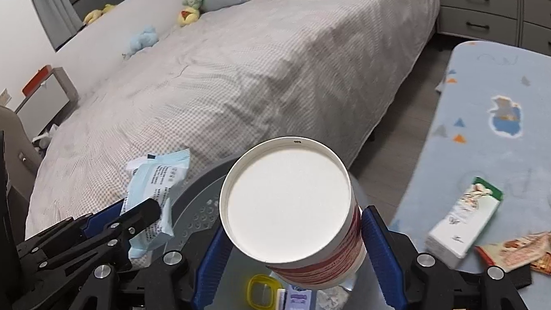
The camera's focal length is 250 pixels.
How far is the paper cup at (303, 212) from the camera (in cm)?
9.1
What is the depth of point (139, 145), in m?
0.35
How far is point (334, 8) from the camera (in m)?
0.58
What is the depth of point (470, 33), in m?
1.00
